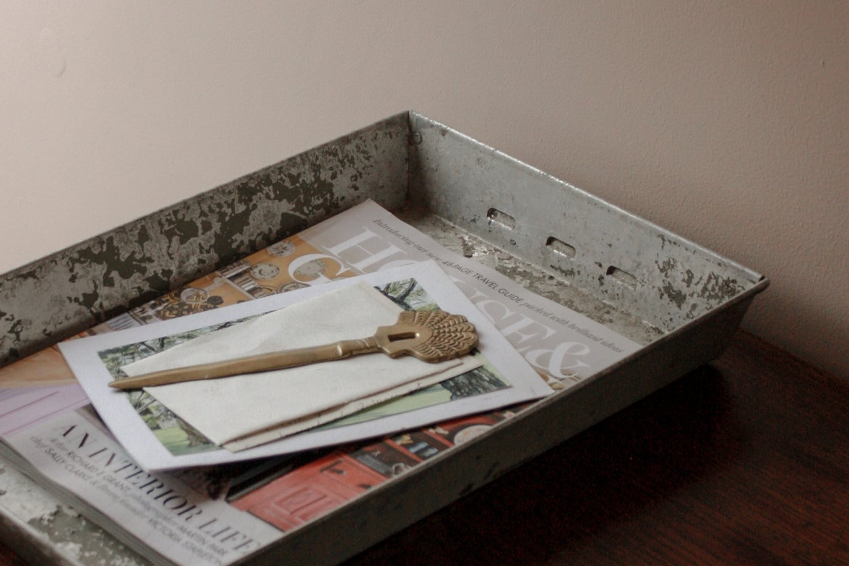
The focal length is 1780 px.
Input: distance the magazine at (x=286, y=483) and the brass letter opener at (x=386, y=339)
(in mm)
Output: approximately 115 millimeters
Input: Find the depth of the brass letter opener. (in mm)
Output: approximately 930 millimeters
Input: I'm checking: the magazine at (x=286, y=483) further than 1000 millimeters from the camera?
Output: nope
